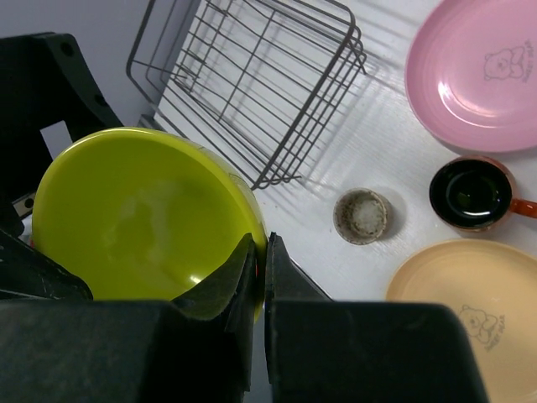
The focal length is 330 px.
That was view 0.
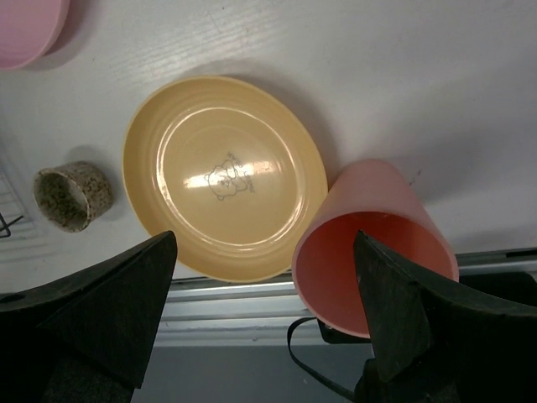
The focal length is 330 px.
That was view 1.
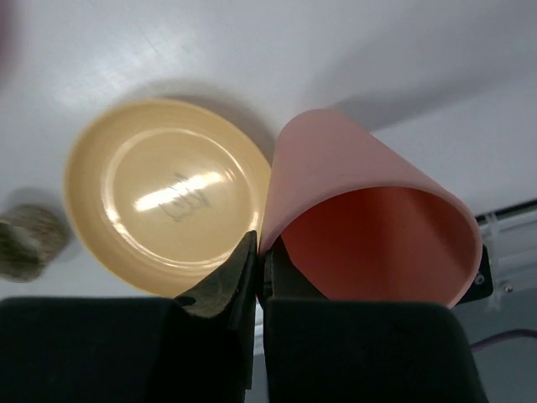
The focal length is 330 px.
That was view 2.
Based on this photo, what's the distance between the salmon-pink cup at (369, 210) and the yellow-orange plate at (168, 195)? 0.197 m
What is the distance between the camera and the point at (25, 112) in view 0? 0.188 m
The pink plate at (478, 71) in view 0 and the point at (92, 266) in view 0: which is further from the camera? The pink plate at (478, 71) in view 0
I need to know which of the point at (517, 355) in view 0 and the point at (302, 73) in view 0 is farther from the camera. The point at (302, 73) in view 0
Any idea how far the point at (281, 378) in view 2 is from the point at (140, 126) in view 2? 0.291 m
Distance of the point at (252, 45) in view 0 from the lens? 0.585 m
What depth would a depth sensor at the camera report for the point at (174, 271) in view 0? 0.190 m
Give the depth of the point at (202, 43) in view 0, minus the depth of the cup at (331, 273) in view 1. 0.440 m
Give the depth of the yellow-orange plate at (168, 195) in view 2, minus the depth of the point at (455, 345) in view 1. 0.251 m
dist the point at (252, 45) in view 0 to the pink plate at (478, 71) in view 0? 0.368 m
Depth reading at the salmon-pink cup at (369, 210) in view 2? 0.199 m
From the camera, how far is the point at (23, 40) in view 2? 0.266 m
